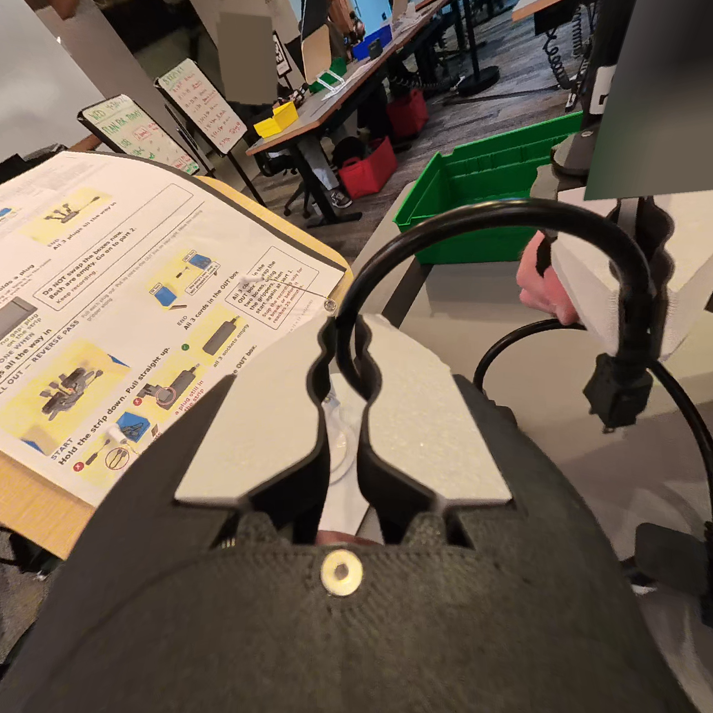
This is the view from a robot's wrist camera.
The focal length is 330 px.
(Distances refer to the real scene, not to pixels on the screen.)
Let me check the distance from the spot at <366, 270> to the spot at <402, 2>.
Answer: ~12.8 feet
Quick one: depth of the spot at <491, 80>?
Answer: ~9.9 feet
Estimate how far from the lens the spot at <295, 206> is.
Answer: ~11.0 feet
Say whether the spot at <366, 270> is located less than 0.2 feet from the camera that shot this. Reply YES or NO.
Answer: NO
